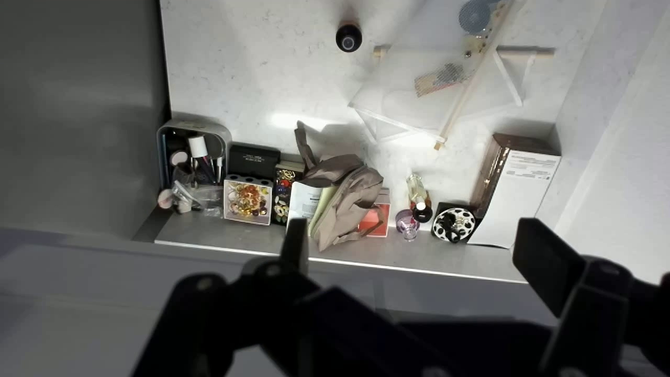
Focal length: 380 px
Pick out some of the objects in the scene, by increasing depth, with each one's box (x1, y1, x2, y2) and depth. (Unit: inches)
- black round bottle: [336, 23, 362, 52]; 25.7 in
- taupe fabric bag: [295, 122, 383, 251]; 30.1 in
- perfume bottle: [407, 173, 433, 223]; 32.2 in
- black box: [228, 144, 280, 181]; 34.0 in
- black box: [271, 160, 305, 226]; 34.1 in
- red box: [358, 188, 390, 237]; 34.9 in
- white box: [223, 174, 272, 225]; 35.2 in
- clear plastic bag: [172, 181, 223, 218]; 35.6 in
- perfume bottle: [396, 209, 420, 241]; 36.7 in

